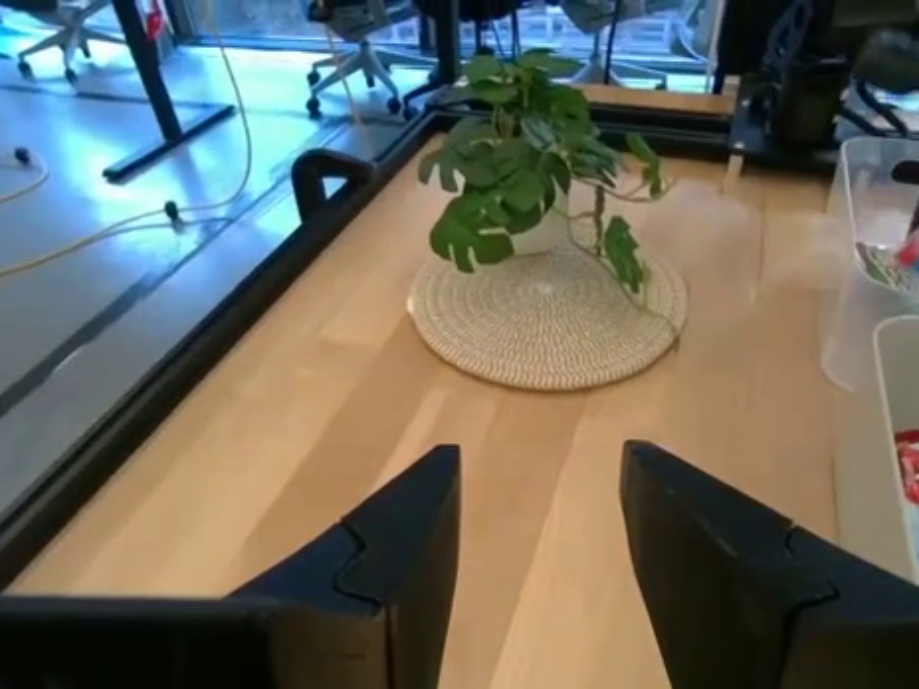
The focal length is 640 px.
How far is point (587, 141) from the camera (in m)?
0.428
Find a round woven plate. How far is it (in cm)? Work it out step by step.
Position in the image: (533, 323)
Edges: (412, 316), (684, 316)
Apparent size = 684 - 412 = 272 px
Physical size ≈ 18.6 cm
Depth = focal length × physical size / apparent size = 640 × 18.6 / 272 = 43.8 cm
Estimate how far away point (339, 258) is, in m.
0.517
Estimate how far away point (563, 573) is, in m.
0.306
